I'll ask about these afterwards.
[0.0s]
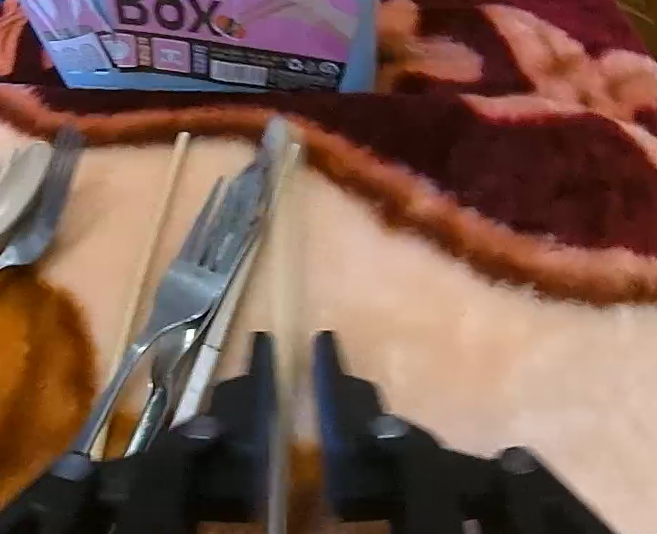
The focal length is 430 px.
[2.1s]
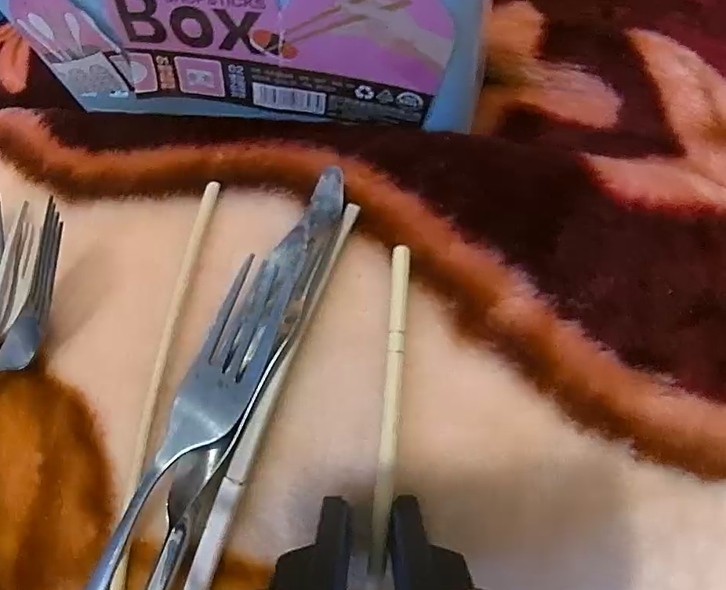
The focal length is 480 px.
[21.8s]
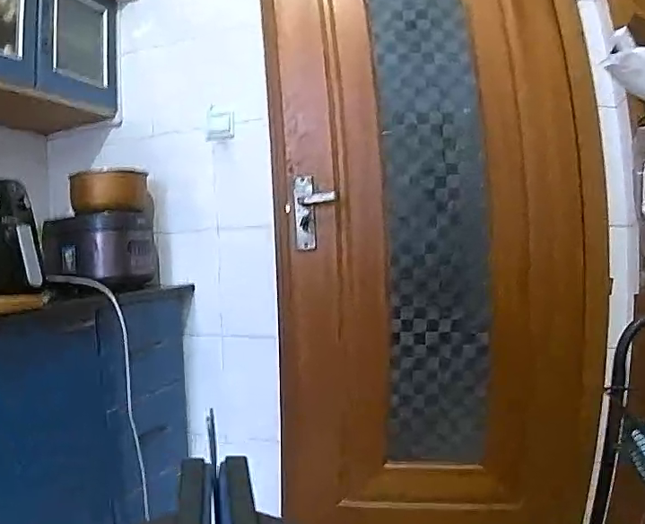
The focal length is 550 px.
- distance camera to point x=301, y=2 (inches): 53.1
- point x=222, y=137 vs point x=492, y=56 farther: point x=222, y=137
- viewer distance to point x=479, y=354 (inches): 51.8
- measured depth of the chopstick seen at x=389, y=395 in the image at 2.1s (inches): 4.9
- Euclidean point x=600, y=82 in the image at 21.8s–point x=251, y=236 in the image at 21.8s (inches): 40.8
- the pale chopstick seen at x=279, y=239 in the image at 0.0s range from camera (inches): 5.9
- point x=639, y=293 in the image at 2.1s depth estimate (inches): 5.0
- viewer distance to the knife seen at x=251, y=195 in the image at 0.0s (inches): 6.1
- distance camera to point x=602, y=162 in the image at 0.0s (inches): 6.3
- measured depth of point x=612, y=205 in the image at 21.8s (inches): 48.8
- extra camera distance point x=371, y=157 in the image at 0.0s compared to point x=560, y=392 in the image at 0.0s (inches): 1.7
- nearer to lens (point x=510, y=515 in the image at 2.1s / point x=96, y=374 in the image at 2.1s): point x=510, y=515 in the image at 2.1s
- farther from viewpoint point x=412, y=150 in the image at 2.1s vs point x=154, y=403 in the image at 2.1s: point x=412, y=150 in the image at 2.1s
